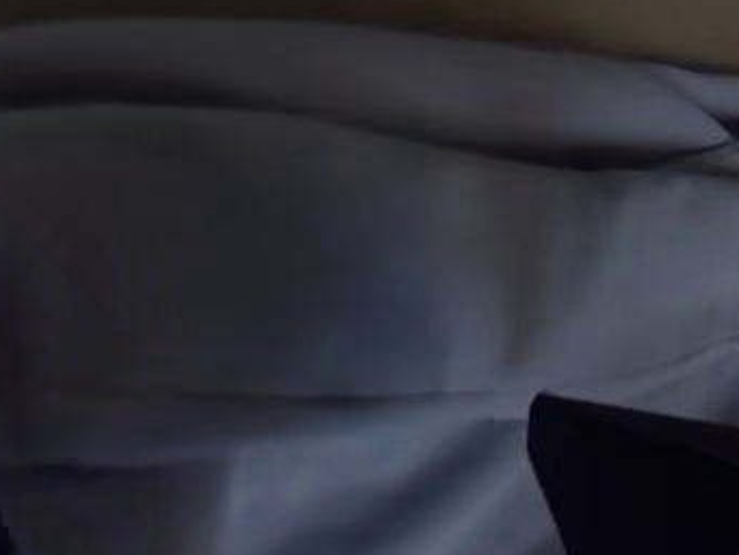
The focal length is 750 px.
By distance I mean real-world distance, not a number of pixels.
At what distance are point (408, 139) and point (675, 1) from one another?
0.217 meters

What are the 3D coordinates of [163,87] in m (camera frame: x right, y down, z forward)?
(-0.033, -0.030, 0.113)

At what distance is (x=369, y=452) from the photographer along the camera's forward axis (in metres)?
0.134

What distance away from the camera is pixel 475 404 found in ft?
0.486

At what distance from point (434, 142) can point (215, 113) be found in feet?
0.169

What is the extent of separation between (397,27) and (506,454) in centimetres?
9.9

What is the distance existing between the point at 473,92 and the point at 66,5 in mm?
87

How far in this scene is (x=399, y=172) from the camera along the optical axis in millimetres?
135

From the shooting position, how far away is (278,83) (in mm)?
127

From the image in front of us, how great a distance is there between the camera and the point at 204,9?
0.130m

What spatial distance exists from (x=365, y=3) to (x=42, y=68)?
8.2 cm

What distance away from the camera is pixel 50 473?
0.092 meters

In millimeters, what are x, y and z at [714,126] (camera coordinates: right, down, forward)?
(131, -54, 259)

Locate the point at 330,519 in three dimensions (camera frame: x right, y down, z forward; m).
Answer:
(-0.007, 0.044, 0.132)

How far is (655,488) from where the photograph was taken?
2.99 inches

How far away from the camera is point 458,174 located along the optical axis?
14.4cm

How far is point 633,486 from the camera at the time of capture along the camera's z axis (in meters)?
0.080
